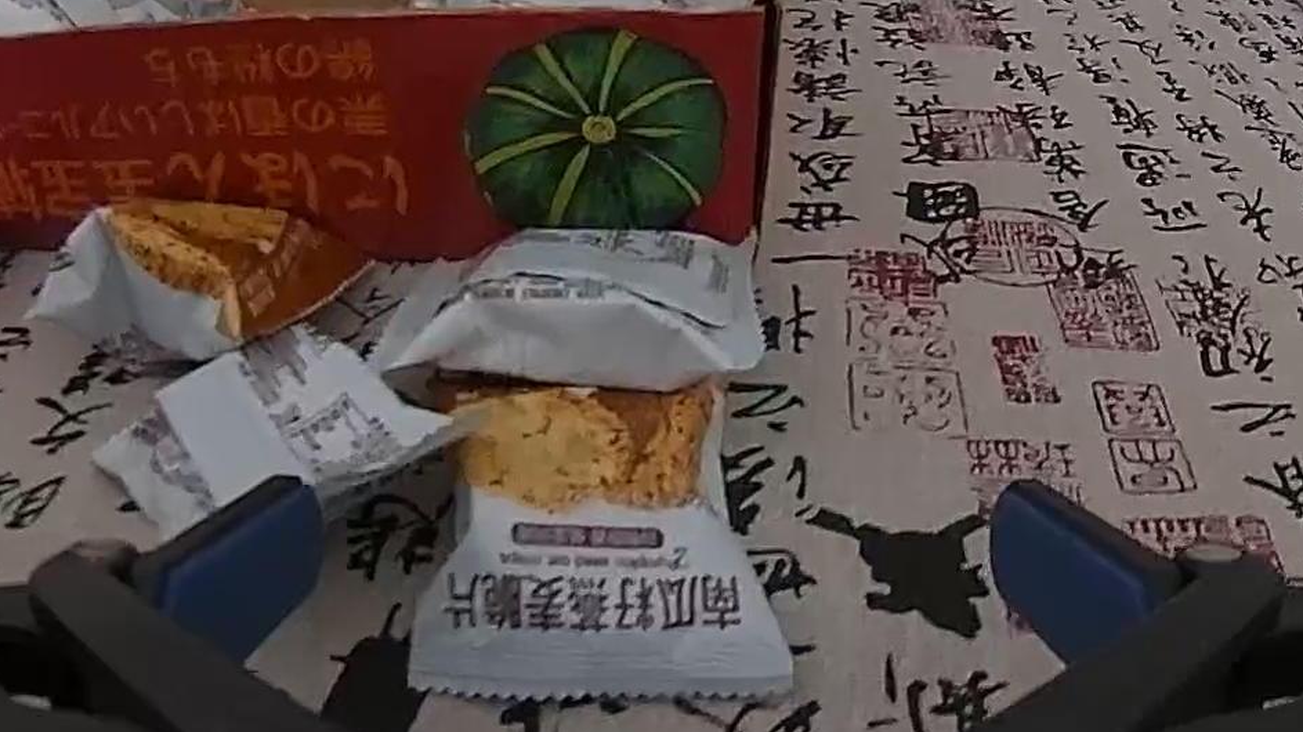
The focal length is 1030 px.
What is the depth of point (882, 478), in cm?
19.7
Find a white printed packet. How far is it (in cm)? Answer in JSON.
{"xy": [605, 310], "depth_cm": 19.4}
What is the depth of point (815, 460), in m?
0.20
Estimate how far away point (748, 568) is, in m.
0.17
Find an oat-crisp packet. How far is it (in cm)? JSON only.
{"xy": [598, 572], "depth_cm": 16.2}
